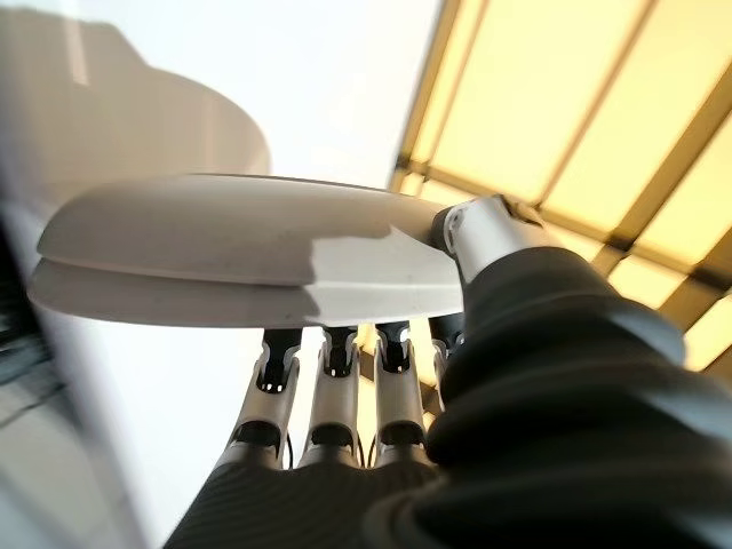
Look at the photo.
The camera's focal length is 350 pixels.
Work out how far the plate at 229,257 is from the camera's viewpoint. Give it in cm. 10.5
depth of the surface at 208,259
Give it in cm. 10.5
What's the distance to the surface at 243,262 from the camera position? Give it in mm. 105
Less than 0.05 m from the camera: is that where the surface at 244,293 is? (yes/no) no
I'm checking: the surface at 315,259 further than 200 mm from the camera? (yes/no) no
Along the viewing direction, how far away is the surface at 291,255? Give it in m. 0.107
